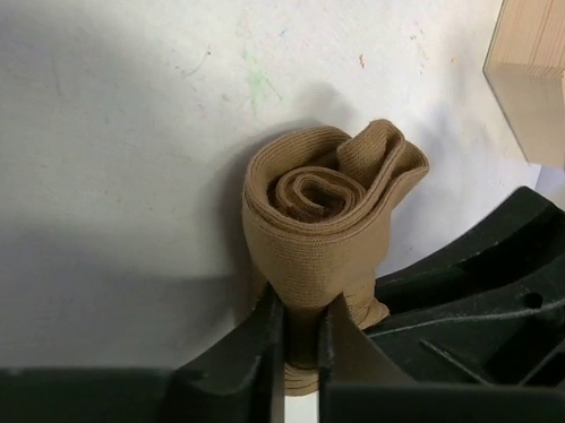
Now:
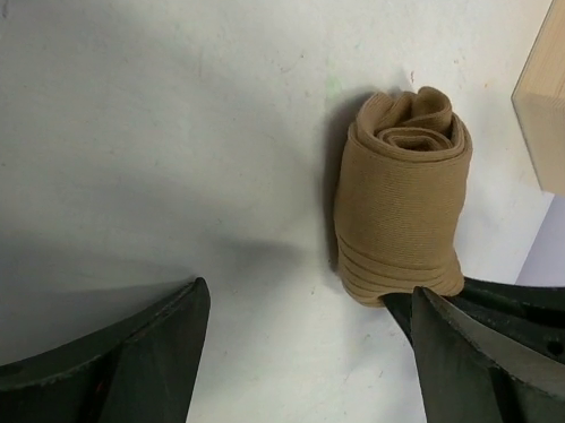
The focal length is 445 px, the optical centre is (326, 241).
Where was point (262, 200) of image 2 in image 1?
[187, 232]
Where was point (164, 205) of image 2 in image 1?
[44, 262]
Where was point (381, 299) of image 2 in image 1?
moved
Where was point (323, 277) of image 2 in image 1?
hidden
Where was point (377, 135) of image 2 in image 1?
moved
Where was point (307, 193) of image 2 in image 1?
hidden
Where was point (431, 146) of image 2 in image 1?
moved
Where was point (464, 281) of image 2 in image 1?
moved
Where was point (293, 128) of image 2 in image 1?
[214, 141]
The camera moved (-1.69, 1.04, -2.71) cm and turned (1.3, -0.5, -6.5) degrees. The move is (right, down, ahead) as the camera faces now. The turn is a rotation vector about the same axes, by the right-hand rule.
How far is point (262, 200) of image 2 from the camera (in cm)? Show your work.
Same point in image 1: (187, 232)
Lens distortion: small
Without the rotation = (187, 232) rotated by (-1.3, 0.5, 6.5) degrees = (193, 227)
Shift in x = 193 - 262 = -69 px
Pixels from centre = 193 - 326 = -133 px
Depth = (focal length · move right - pixels from centre · move ahead) / shift = (445 · (-1.69) - (-133) · (-2.71)) / (-69) = (-752.05 - 360.43) / (-69) = -1112.48 / (-69) = 16.1 cm
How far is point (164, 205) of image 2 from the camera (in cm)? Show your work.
Same point in image 1: (44, 262)
Lens distortion: small
Without the rotation = (44, 262) rotated by (-1.3, 0.5, 6.5) degrees = (48, 240)
Shift in x = 48 - 164 = -116 px
Pixels from centre = 48 - 326 = -278 px
Depth = (focal length · move right - pixels from centre · move ahead) / shift = (445 · (-1.69) - (-278) · (-2.71)) / (-116) = (-752.05 - 753.38) / (-116) = -1505.43 / (-116) = 13.0 cm
